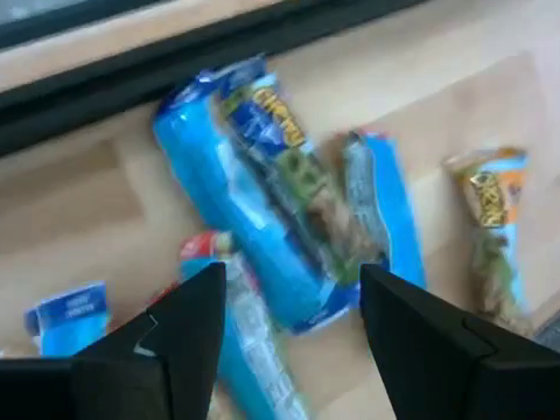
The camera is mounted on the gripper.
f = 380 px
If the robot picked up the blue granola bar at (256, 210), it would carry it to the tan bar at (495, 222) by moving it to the right in the frame.
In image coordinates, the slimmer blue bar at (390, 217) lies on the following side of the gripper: right.
